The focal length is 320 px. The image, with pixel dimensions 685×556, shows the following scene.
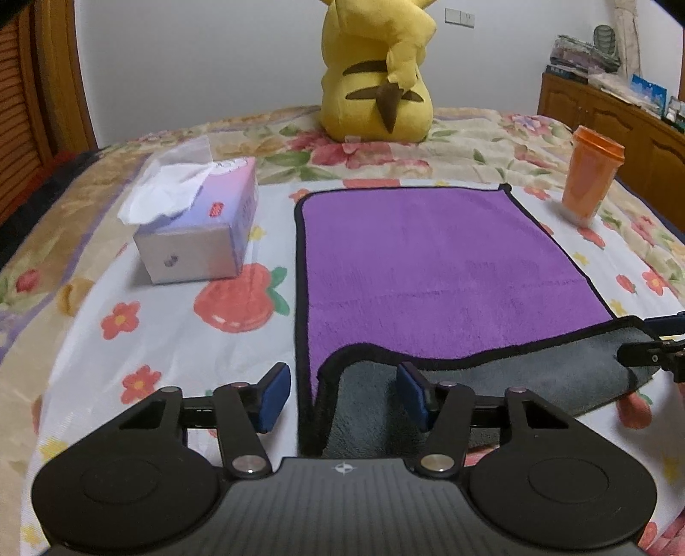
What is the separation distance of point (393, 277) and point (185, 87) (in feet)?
5.09

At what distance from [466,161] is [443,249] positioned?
34.0 cm

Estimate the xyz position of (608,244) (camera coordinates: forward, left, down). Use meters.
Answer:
(0.327, -0.362, -0.072)

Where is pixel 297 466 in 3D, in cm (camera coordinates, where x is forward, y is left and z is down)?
(5.9, 1.0, 3.6)

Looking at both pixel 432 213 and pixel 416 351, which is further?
pixel 432 213

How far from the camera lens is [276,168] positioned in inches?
18.97

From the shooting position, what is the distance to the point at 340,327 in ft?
0.71

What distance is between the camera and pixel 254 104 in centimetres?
128.4

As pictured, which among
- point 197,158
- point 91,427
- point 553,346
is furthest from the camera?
point 197,158

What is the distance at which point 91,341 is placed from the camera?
20.0cm

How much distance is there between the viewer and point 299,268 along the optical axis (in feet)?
0.86

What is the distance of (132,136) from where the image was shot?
48.42 inches

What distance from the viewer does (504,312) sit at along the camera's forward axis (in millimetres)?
230

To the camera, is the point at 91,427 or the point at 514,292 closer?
the point at 91,427

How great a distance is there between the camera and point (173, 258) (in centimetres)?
23.6

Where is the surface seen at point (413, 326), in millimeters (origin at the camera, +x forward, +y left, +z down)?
(219, -47, 21)

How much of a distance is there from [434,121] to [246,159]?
596 millimetres

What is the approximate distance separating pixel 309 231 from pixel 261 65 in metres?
1.36

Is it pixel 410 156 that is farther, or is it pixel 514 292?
pixel 410 156

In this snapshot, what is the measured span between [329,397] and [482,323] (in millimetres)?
138

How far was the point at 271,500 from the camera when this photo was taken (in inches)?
1.91

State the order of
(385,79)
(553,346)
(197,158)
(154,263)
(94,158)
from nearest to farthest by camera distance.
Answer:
(553,346), (154,263), (197,158), (385,79), (94,158)

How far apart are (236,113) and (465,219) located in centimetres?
142.8
